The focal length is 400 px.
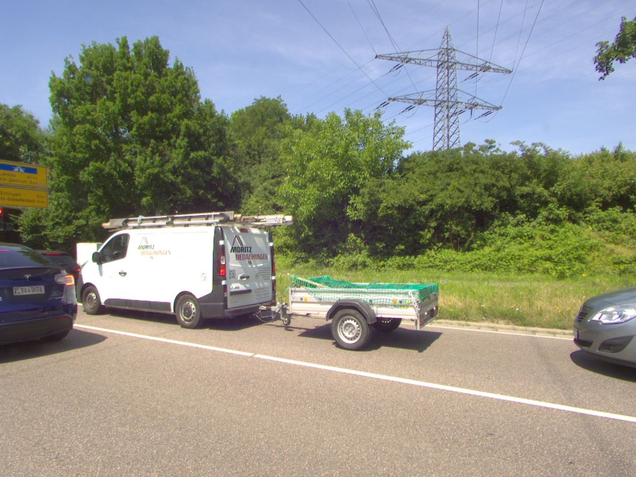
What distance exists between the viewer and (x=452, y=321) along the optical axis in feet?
27.7

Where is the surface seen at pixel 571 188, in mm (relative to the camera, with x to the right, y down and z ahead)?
(10614, -2034, 17814)

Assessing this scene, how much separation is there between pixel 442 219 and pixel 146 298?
14413 mm

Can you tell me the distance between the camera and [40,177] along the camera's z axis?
21.8m

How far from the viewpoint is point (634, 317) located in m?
4.70

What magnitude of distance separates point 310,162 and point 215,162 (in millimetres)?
8232

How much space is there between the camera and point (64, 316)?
571cm

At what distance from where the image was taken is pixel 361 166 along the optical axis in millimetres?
19084

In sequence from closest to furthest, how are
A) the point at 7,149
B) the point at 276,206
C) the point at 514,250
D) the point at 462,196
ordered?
the point at 514,250, the point at 462,196, the point at 276,206, the point at 7,149

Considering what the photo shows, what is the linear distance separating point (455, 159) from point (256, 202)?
11.9m

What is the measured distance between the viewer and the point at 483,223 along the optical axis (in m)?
19.8

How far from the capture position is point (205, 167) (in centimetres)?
2526

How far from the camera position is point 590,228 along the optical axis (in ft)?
59.2

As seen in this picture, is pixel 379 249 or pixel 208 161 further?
pixel 208 161

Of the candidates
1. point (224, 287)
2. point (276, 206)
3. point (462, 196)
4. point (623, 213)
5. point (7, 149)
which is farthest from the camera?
point (7, 149)

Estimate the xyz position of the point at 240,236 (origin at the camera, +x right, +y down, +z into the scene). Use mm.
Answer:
(-1505, -41, 7715)

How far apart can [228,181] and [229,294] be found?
1885 cm

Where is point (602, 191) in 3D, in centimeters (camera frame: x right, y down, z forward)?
(1231, -196, 1848)

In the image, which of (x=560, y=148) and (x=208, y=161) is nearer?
(x=560, y=148)

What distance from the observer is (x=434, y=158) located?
781 inches

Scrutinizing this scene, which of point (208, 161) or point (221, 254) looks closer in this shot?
point (221, 254)

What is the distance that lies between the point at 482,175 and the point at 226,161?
15.8 m

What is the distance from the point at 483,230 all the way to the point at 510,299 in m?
10.6
